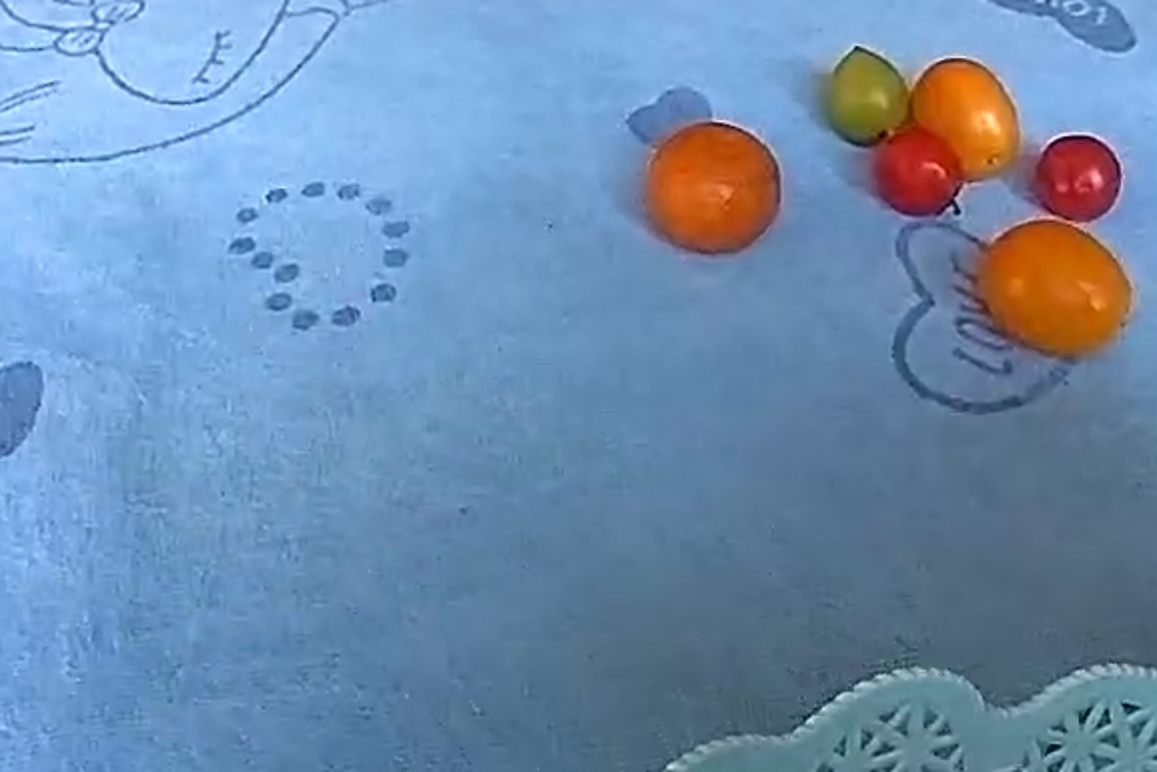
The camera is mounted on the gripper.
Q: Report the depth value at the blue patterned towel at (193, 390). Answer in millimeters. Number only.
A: 312
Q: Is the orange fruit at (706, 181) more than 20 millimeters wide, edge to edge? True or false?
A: True.
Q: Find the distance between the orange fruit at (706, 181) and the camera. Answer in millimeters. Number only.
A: 341
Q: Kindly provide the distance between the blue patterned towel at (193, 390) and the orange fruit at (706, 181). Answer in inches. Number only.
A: 6.0
